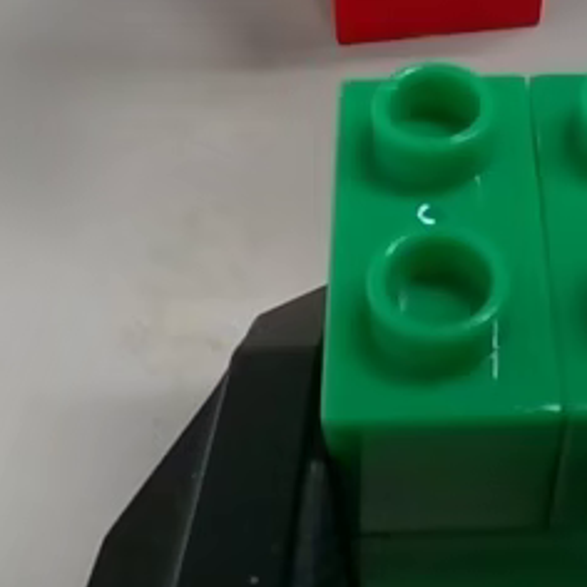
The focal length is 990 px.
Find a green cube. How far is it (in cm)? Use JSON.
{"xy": [439, 381], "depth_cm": 6.8}
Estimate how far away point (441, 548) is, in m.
0.082
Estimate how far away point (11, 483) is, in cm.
10.0
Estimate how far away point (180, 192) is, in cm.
12.5
